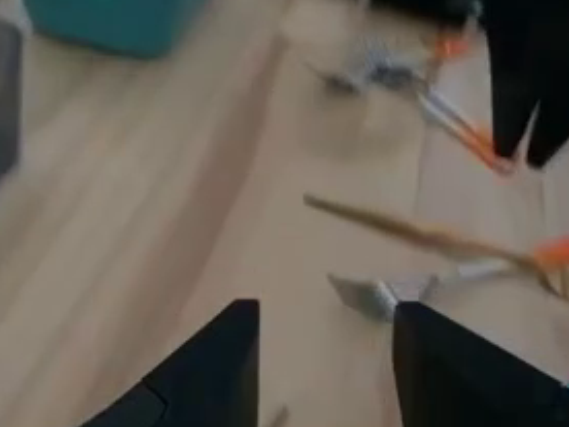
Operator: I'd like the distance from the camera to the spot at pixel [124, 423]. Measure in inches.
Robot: 2.5 inches
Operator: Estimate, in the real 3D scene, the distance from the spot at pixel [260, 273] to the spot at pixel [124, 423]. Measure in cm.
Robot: 32.2 centimetres
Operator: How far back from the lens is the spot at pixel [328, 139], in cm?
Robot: 48.8 centimetres
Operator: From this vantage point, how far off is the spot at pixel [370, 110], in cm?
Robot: 52.4 centimetres
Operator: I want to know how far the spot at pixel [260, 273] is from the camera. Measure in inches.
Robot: 15.2 inches
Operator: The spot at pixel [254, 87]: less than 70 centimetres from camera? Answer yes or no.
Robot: yes
